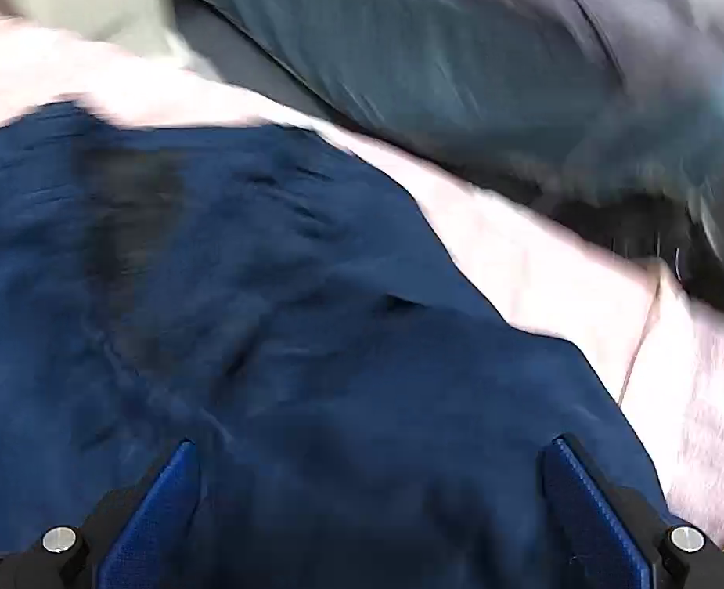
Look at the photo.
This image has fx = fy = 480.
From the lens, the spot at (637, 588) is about 62 mm away.
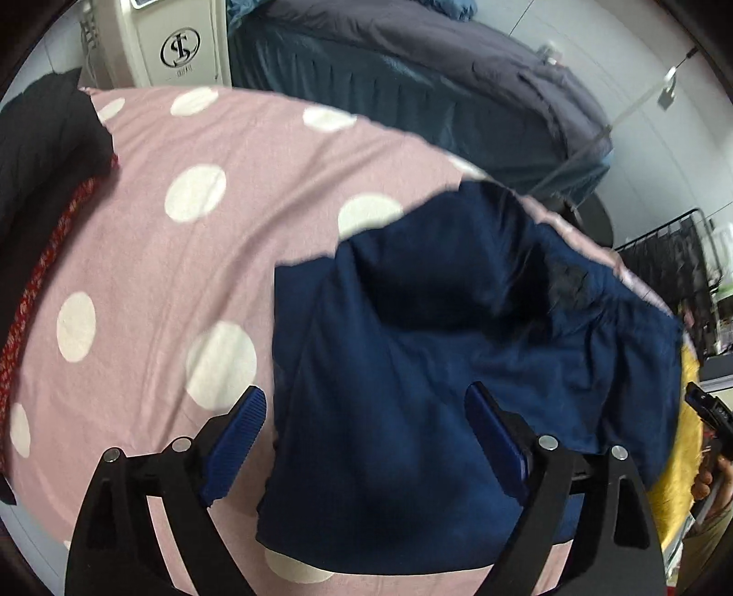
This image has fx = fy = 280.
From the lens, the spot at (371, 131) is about 298 mm away.
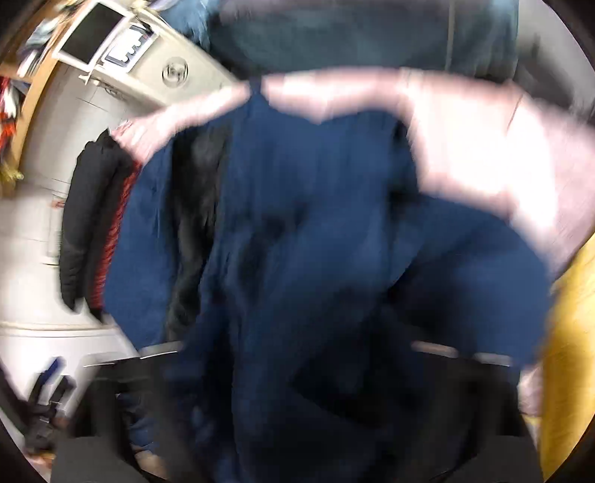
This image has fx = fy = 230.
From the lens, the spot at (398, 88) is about 279 mm away.
